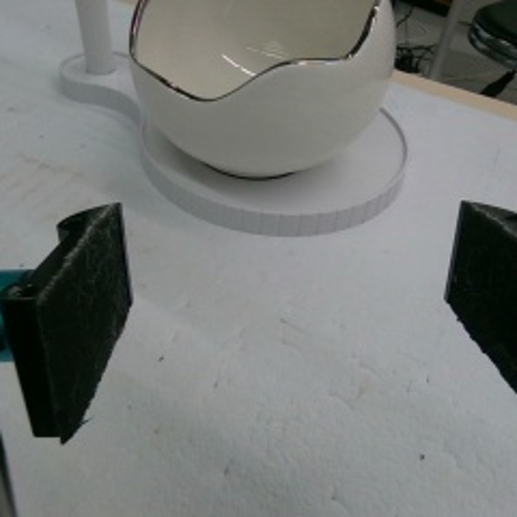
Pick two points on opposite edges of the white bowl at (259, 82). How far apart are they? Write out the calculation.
Actual size ≈ 11.7 cm
Edges: (136, 89), (384, 89)
Apparent size = 384 − 136 = 248 px
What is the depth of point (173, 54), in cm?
26.6
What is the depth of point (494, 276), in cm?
9.4
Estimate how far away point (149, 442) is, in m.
0.167
